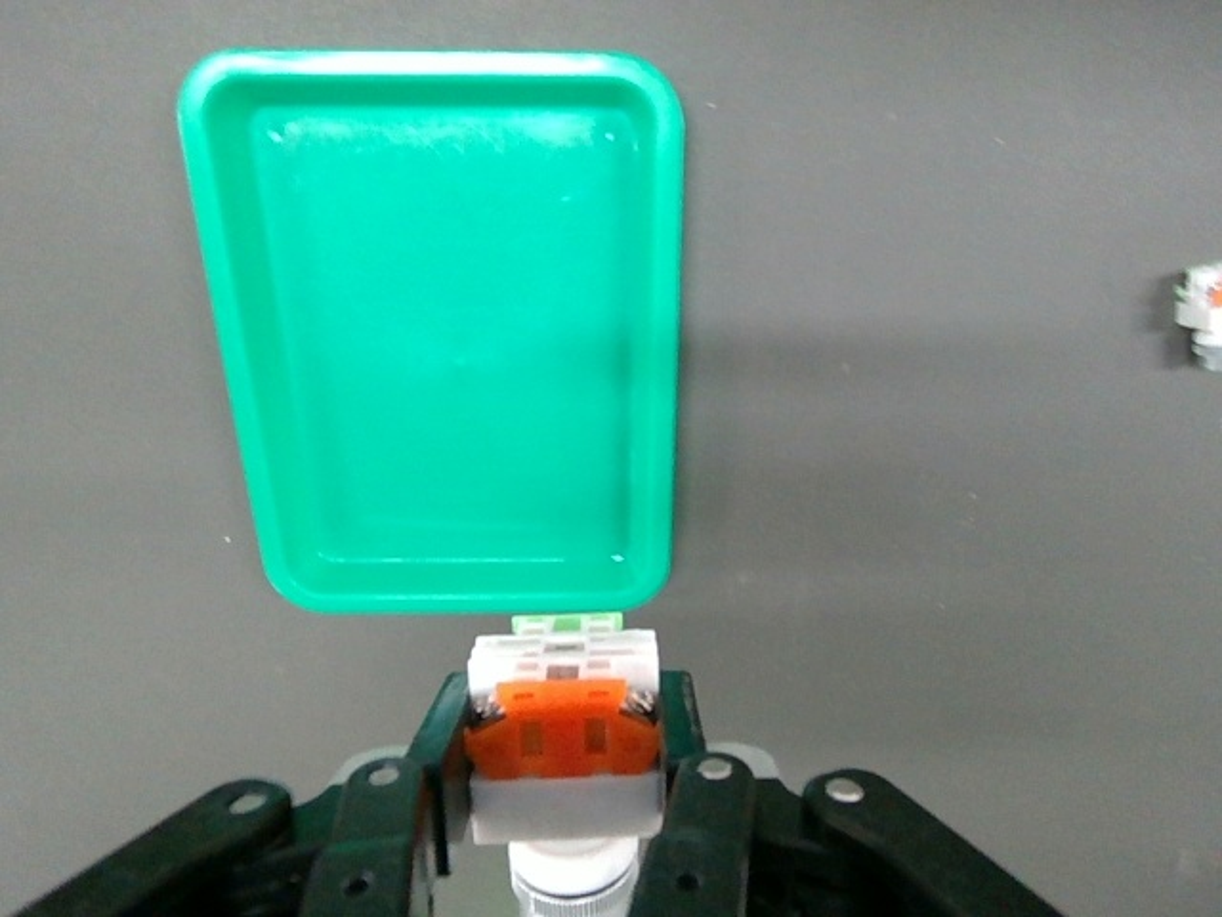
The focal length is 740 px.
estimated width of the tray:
26 cm
